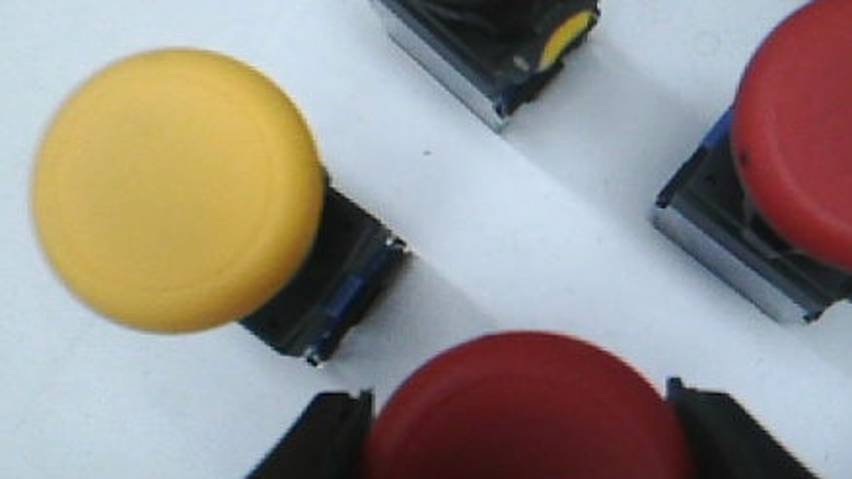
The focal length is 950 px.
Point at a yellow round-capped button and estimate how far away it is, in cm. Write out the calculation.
Location: (177, 172)
Edge pixels: (74, 293), (277, 90)
Size in the image = sqrt((277 - 74)^2 + (293 - 90)^2) = 287 px
Actual size: about 3.6 cm
Distance = focal length * actual size / size in the image = 950 * 3.6 / 287 = 11.9 cm
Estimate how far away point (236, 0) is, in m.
0.208
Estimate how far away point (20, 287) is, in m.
0.199
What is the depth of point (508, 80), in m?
0.169
